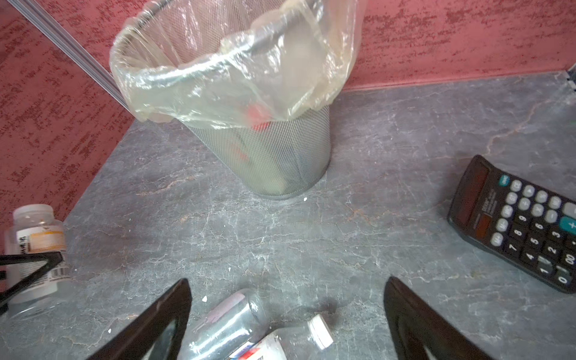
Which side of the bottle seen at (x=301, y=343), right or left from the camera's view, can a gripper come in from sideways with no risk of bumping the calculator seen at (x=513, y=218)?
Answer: Left.
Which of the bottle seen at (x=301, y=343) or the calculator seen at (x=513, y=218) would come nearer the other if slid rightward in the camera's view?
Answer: The bottle.
